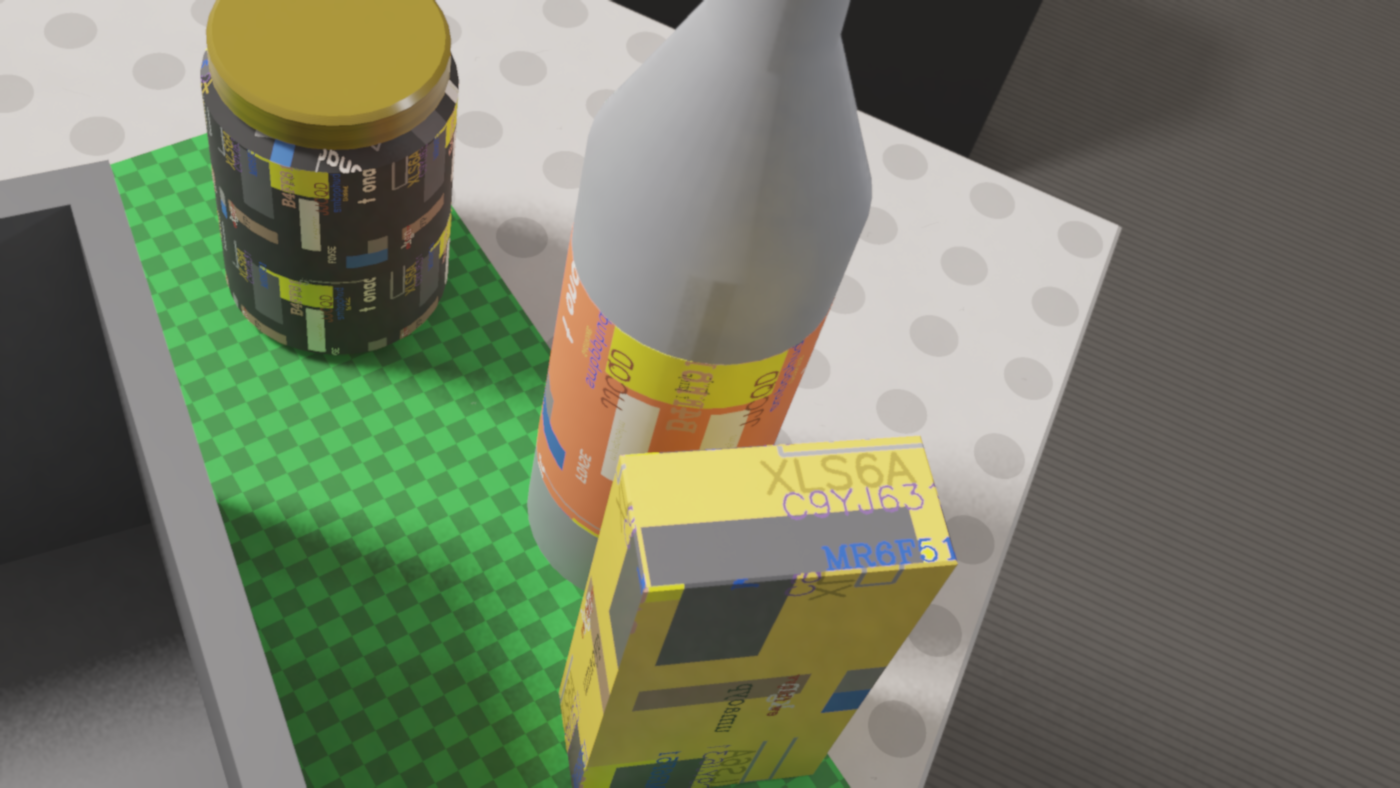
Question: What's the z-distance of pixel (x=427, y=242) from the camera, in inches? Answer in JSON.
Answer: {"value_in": 21.2}

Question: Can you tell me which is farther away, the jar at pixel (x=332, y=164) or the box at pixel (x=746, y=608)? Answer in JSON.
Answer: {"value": "jar"}

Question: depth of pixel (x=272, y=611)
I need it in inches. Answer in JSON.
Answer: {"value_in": 20.2}

